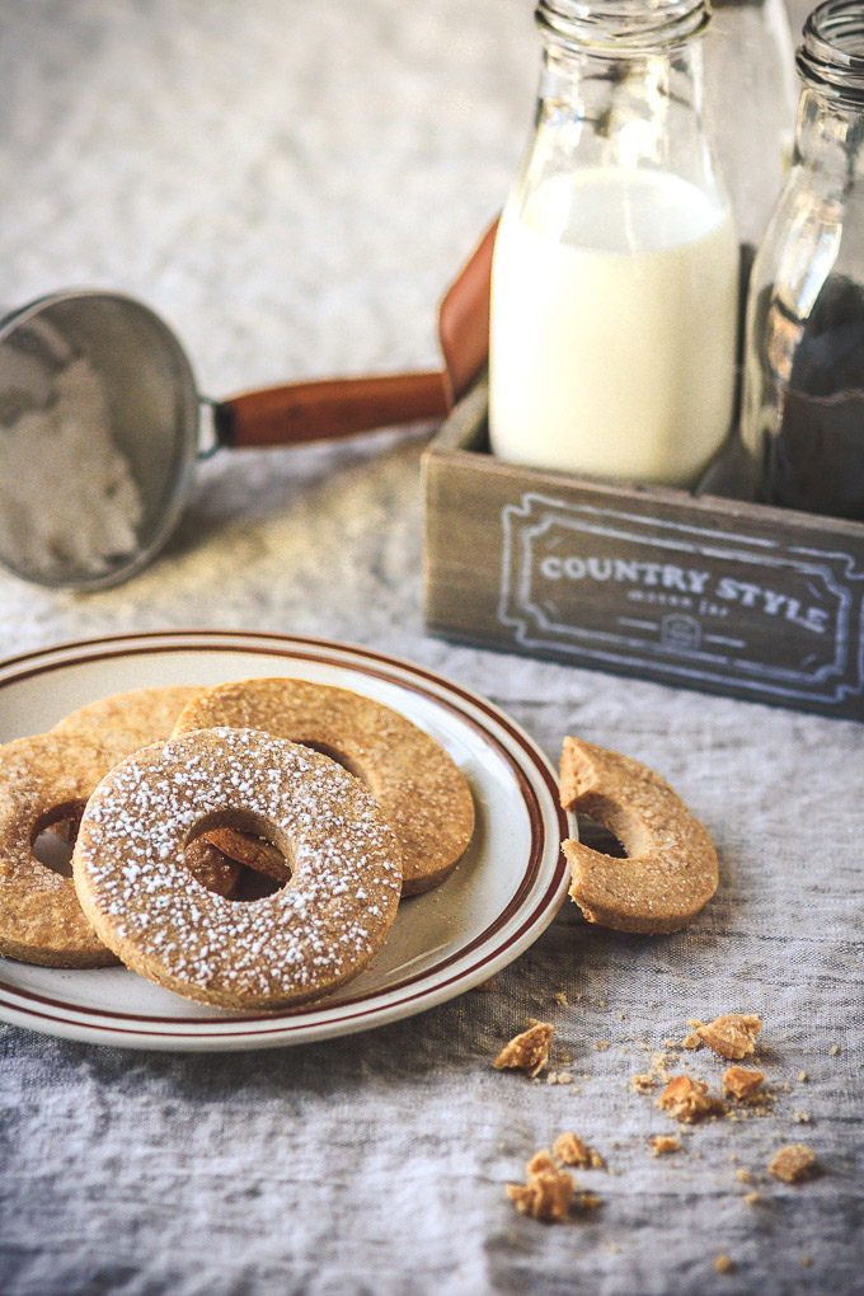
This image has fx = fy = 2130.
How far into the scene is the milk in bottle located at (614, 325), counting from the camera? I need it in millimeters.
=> 571mm
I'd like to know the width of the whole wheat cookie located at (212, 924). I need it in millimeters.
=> 74mm
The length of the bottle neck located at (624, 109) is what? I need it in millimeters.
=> 45mm
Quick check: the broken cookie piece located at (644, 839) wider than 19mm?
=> yes
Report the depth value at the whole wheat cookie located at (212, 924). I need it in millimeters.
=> 473mm
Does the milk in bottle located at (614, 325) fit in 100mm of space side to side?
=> yes
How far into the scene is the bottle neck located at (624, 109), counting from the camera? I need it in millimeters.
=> 564mm
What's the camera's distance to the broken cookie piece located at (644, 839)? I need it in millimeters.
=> 531mm
